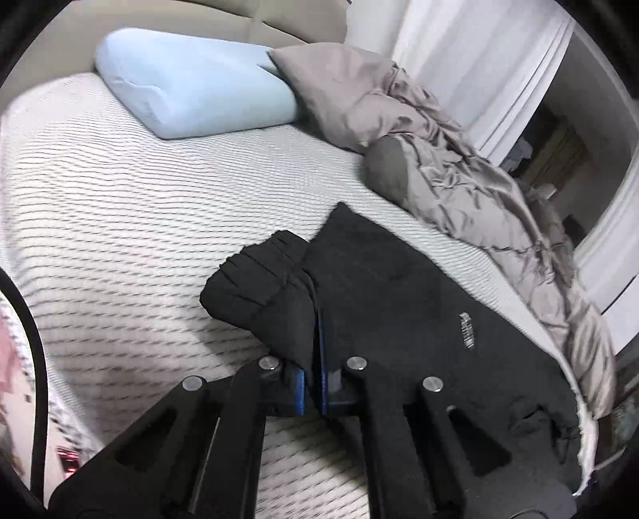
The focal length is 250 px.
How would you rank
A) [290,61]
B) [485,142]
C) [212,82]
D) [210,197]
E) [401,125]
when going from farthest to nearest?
[485,142], [401,125], [290,61], [212,82], [210,197]

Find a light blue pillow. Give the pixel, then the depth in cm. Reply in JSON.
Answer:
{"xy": [192, 88], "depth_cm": 25.9}

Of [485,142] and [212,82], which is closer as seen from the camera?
[212,82]

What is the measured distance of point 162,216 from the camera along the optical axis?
18.7 cm

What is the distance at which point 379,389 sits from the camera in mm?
66

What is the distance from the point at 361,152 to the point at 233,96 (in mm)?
357

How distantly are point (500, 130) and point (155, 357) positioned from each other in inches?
75.87

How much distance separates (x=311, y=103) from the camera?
18.99 inches

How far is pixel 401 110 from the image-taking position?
54.7 centimetres

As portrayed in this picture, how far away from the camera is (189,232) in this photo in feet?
0.632

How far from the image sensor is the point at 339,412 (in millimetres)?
67

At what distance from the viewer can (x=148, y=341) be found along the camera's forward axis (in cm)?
12.0

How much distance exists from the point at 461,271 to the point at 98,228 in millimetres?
565

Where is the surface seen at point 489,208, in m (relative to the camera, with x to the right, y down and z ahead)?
(0.512, -0.137, 0.561)

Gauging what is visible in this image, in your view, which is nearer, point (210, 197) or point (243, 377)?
point (243, 377)

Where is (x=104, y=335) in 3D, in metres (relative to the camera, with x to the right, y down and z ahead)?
(-0.124, 0.048, 0.105)

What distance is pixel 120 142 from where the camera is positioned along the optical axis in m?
0.212

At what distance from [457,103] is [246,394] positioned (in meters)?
1.863
